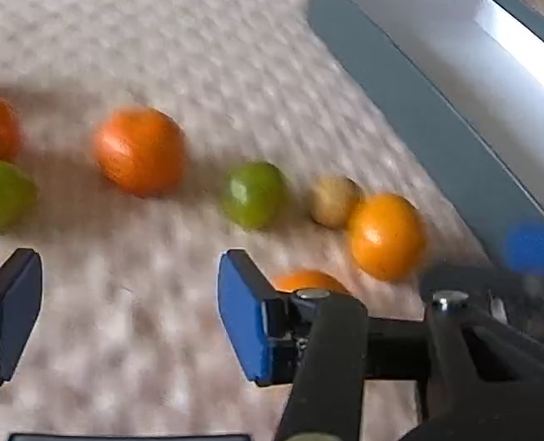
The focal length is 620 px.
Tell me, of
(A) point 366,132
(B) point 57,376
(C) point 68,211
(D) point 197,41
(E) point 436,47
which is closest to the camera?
(B) point 57,376

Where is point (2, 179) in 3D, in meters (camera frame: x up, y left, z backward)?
(0.014, 0.102, -0.222)

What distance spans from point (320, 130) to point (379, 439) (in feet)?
0.573

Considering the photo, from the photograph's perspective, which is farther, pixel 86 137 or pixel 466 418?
pixel 86 137

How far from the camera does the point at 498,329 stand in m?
0.096

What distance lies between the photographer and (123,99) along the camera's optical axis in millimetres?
312

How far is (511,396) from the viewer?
7.4cm

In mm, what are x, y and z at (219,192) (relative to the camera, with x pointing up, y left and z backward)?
(12, 24, -278)

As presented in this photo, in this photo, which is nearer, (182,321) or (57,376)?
(57,376)

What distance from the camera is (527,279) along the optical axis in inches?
6.62

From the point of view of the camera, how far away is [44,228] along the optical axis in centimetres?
23.9

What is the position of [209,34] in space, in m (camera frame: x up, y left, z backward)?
(0.117, 0.038, -0.379)

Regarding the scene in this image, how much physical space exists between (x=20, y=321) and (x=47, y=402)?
88mm

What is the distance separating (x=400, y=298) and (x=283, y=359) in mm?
156

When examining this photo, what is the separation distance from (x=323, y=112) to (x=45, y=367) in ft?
0.688

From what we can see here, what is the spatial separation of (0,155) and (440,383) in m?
0.211

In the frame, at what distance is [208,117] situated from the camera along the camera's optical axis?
31.6 cm

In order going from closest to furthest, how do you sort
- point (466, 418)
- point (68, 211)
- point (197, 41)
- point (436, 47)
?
point (466, 418)
point (68, 211)
point (197, 41)
point (436, 47)

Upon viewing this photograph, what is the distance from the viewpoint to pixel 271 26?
0.405 m

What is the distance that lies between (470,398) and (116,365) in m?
0.154

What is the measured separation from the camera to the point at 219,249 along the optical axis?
10.01 inches

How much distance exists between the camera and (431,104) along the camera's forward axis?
305 millimetres

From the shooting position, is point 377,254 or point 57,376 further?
point 377,254
